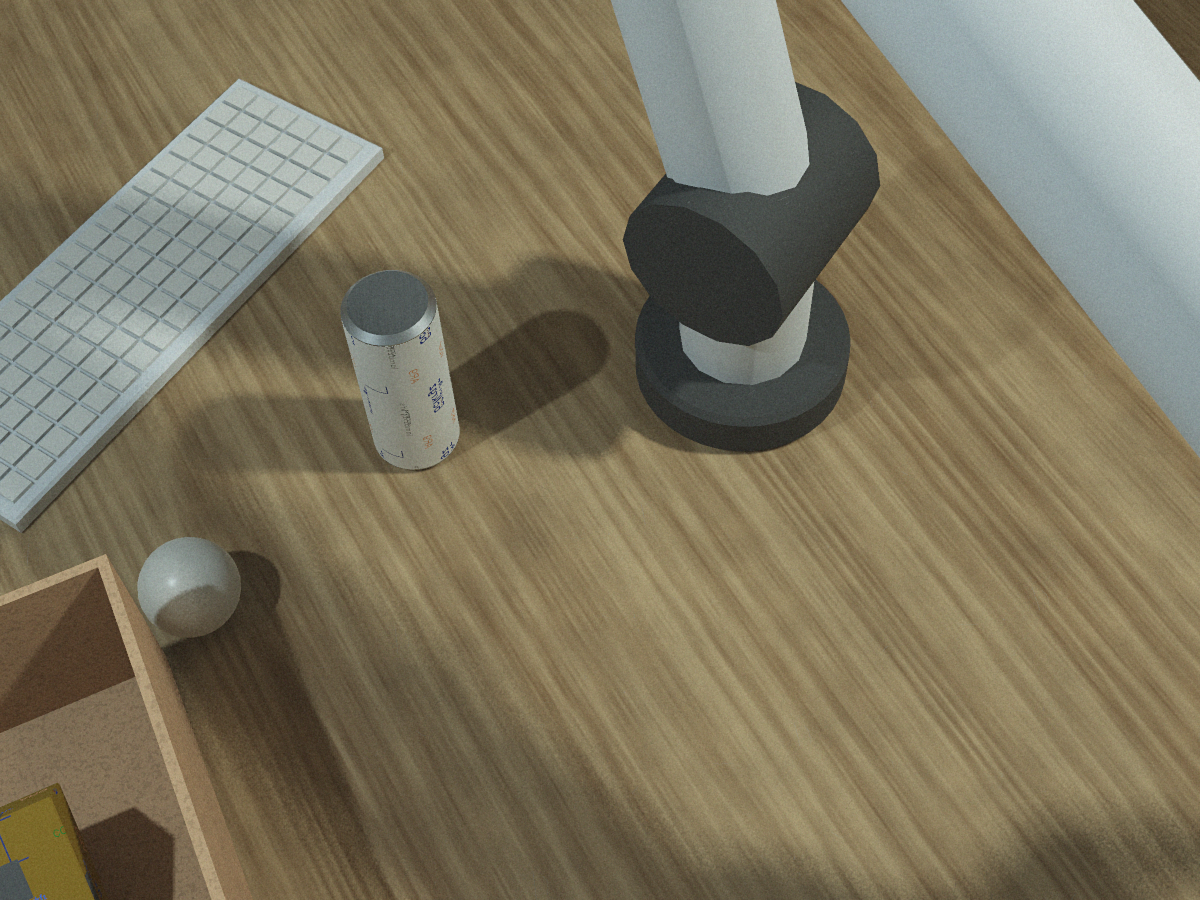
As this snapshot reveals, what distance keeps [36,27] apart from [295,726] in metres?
0.62

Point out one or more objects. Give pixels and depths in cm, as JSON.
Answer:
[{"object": "can", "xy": [401, 368], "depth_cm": 87.5}]

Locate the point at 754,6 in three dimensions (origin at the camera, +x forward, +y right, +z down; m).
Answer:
(0.758, 0.074, -0.213)

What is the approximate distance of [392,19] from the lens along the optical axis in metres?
1.19

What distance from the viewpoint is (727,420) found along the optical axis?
3.086 ft

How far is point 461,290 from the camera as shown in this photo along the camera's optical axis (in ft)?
3.42

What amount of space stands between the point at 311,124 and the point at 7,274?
0.751 ft

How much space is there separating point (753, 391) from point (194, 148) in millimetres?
437

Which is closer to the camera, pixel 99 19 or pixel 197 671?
pixel 197 671

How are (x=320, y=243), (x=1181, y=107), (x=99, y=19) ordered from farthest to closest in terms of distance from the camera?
(x=99, y=19), (x=320, y=243), (x=1181, y=107)

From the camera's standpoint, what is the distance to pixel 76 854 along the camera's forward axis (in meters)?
0.77

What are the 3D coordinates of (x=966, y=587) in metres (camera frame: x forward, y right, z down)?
(0.913, 0.212, 0.079)

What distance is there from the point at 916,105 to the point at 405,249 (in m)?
0.38

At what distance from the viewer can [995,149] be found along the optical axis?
0.55 metres

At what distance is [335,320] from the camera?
1.03 metres

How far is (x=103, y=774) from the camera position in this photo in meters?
0.86

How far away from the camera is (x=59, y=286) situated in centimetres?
103.1

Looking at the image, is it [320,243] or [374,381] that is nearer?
[374,381]
